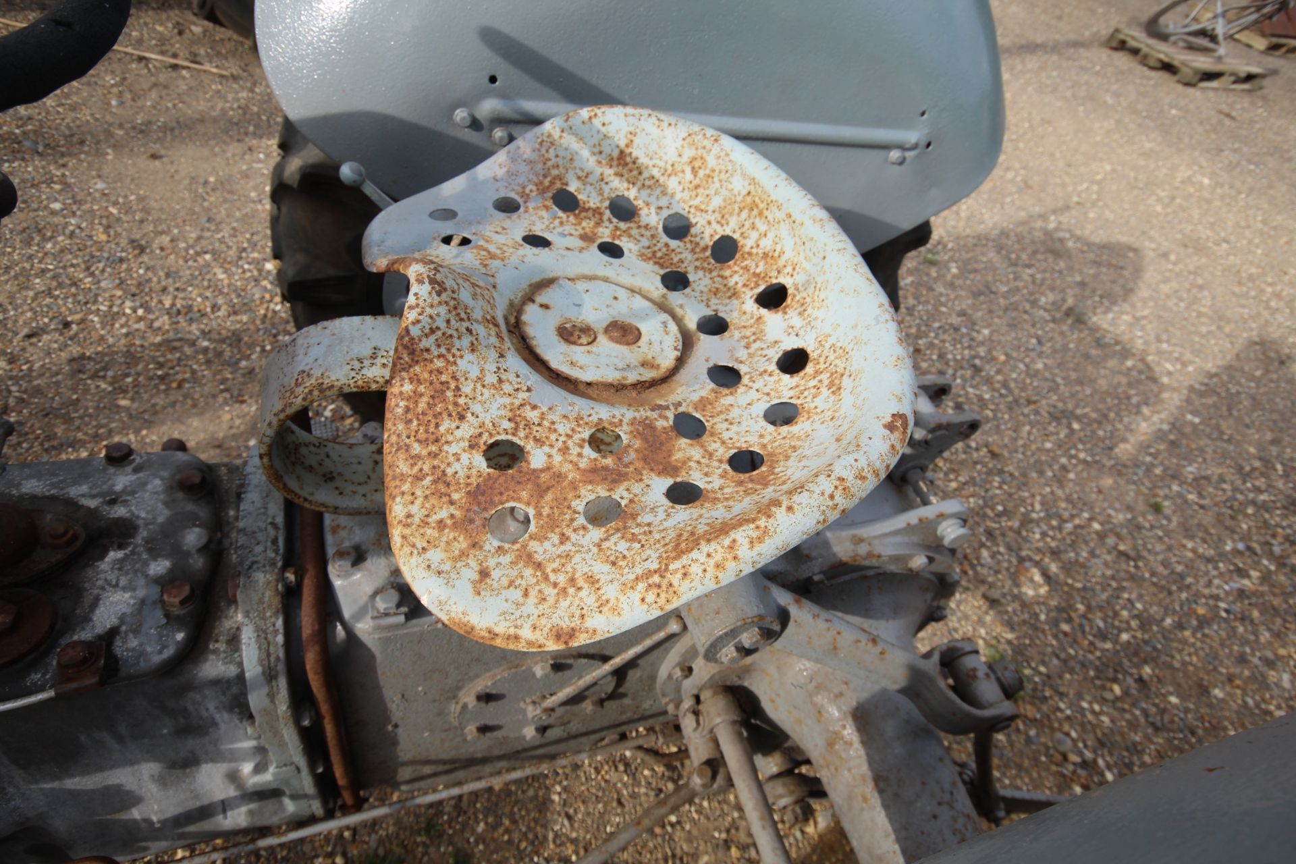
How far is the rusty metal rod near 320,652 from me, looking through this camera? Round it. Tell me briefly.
It's roughly 99 cm from the lens.
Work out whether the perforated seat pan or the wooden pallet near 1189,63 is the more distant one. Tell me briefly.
It's the wooden pallet.
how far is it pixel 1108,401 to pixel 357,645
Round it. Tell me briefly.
Somewhere around 201 cm.
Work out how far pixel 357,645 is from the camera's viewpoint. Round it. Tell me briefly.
Somewhere near 103 cm.
